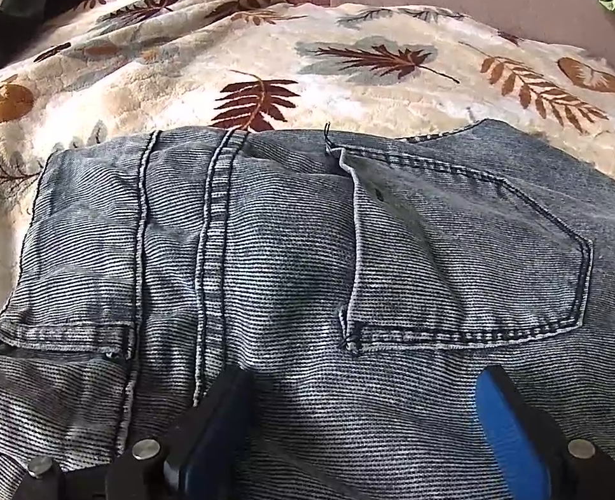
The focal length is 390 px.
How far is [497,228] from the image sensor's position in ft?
0.52

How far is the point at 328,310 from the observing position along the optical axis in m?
0.12

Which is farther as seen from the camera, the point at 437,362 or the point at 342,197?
the point at 342,197

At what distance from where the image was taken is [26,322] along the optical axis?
0.374 feet

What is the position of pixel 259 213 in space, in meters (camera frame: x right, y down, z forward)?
(-0.017, -0.013, 0.135)

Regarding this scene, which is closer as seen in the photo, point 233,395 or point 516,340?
point 233,395

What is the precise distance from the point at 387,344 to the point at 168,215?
0.300 feet

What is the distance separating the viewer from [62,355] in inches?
4.17

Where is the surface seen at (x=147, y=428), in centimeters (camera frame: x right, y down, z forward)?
(-4.7, 5.0, 9.7)

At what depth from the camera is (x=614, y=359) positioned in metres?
0.12

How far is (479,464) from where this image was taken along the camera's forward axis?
3.55 inches

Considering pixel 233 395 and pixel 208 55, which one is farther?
pixel 208 55

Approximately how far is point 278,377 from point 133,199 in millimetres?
92

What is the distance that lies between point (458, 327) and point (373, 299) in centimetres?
3.2

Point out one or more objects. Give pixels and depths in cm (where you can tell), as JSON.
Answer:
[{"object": "leaf-print blanket", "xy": [362, 86], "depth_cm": 29.7}, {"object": "black garment", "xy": [38, 4]}]

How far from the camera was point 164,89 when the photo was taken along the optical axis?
0.926 ft

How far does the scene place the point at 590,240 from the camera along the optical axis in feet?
0.54

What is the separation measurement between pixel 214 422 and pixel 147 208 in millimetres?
92
